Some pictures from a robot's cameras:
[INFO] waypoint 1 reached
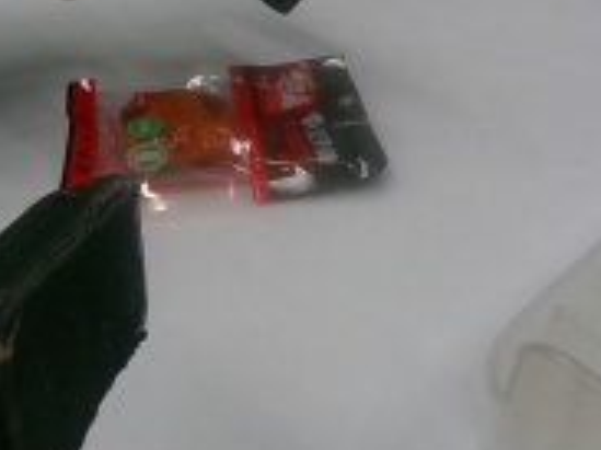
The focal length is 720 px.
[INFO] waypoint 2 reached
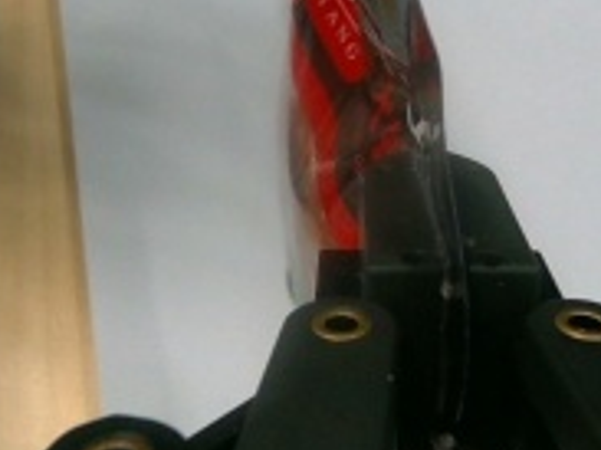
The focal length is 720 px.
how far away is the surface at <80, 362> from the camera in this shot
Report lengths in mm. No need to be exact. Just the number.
352

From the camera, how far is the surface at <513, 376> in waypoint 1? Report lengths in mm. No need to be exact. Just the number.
182

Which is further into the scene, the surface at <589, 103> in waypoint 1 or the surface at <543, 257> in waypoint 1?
surface at <589, 103> in waypoint 1

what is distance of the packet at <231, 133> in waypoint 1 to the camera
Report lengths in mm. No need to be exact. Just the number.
364

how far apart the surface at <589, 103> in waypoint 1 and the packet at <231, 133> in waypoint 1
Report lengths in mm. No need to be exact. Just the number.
210

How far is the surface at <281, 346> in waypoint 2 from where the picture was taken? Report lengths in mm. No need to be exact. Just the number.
73

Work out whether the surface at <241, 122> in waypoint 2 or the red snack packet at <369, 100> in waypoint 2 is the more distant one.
surface at <241, 122> in waypoint 2

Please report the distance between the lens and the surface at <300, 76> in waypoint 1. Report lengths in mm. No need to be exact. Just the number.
404

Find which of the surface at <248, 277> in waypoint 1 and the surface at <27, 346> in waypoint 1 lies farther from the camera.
surface at <248, 277> in waypoint 1

